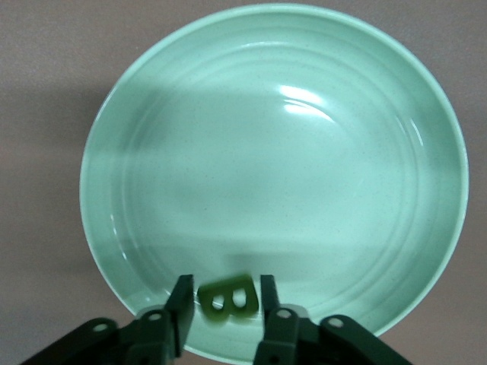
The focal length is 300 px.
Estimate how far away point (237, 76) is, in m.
0.147
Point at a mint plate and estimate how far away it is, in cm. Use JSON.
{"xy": [304, 190], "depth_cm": 16.6}
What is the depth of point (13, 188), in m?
0.173
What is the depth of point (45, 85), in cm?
15.6
